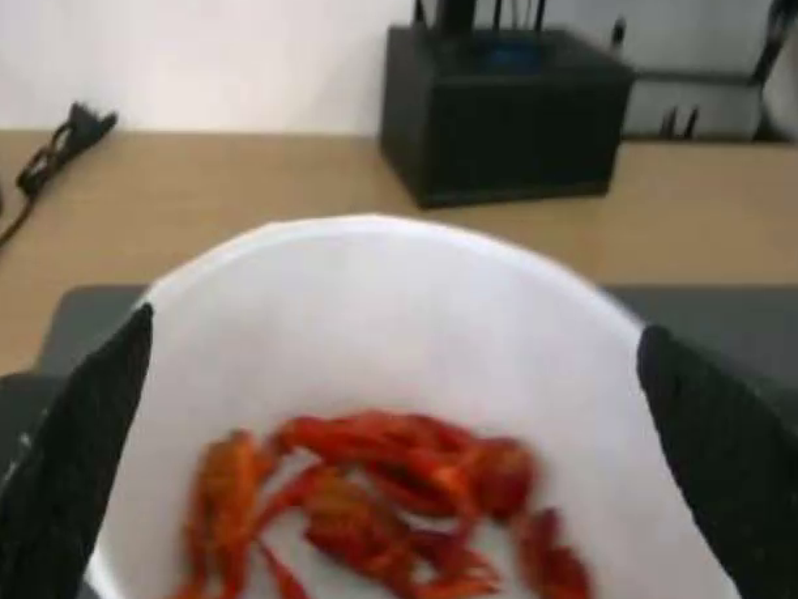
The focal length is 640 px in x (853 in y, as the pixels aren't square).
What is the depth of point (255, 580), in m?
0.277
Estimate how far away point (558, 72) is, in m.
0.560
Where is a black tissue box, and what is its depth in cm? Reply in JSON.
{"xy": [495, 113], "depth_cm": 55.1}
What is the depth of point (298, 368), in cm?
33.2
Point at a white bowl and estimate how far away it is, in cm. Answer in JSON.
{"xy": [351, 313], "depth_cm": 33.5}
